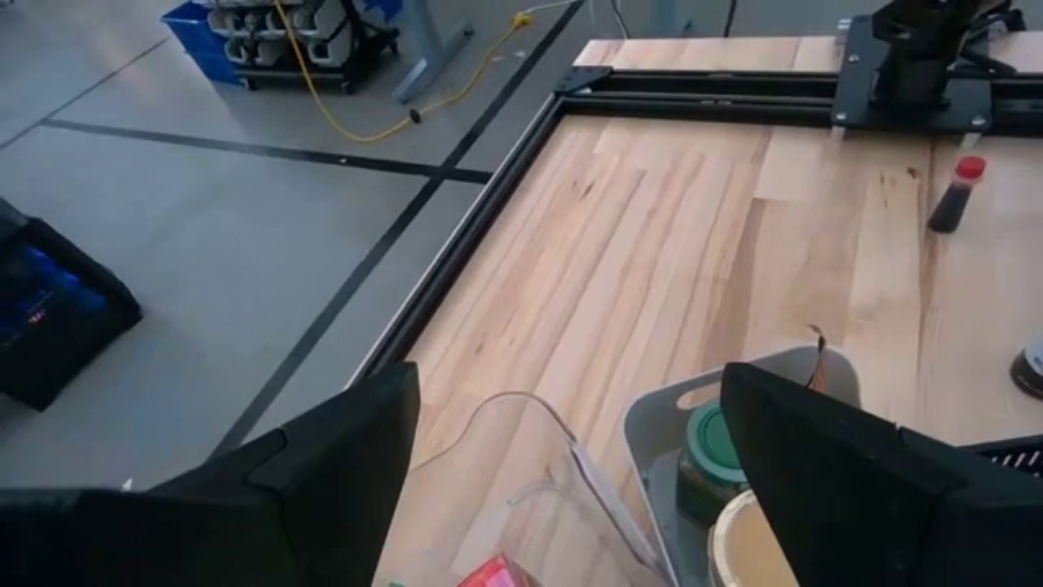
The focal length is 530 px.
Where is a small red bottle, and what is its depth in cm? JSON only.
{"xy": [947, 214], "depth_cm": 41.7}
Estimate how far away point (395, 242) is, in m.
1.950
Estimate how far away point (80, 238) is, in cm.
249.6
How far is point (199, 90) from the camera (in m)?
3.342
